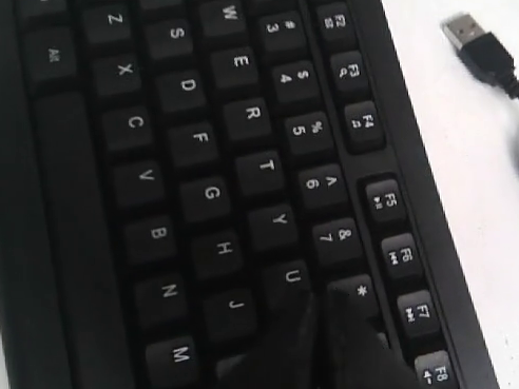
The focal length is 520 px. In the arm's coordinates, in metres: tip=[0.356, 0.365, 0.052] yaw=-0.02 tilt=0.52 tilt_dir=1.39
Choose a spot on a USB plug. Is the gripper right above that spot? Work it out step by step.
USB plug: pixel (481, 52)
Where the gripper would land: (303, 339)
Error right in the picture ≈ 0.070 m
Error up in the picture ≈ 0.109 m
Picture right, in the arm's axes = (cos(yaw), sin(yaw)) = (cos(-0.02), sin(-0.02)) = (1.000, -0.020)
Picture up, in the arm's axes = (-sin(yaw), cos(yaw)) = (0.020, 1.000)
Move = error right * picture right + error up * picture up = 0.070 * (1.000, -0.020) + 0.109 * (0.020, 1.000) = (0.072, 0.108) m
Goal = tip + move = (0.356, 0.365) + (0.072, 0.108) = (0.428, 0.473) m
Distance to move = sqrt(0.072^2 + 0.108^2) = 0.130 m
Lined up (within 0.02 m)? 0.130 >= 0.02, so no
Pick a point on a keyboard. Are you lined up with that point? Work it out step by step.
Keyboard: pixel (203, 149)
Where the gripper would land: (303, 339)
Error right in the picture ≈ -0.034 m
Error up in the picture ≈ 0.060 m
Picture right, in the arm's axes = (cos(yaw), sin(yaw)) = (cos(-0.02), sin(-0.02)) = (1.000, -0.020)
Picture up, in the arm's axes = (-sin(yaw), cos(yaw)) = (0.020, 1.000)
Move = error right * picture right + error up * picture up = -0.034 * (1.000, -0.020) + 0.060 * (0.020, 1.000) = (-0.033, 0.061) m
Goal = tip + move = (0.356, 0.365) + (-0.033, 0.061) = (0.323, 0.426) m
Distance to move = sqrt((-0.033)^2 + 0.061^2) = 0.069 m
Lined up (within 0.02 m)? 0.069 >= 0.02, so no
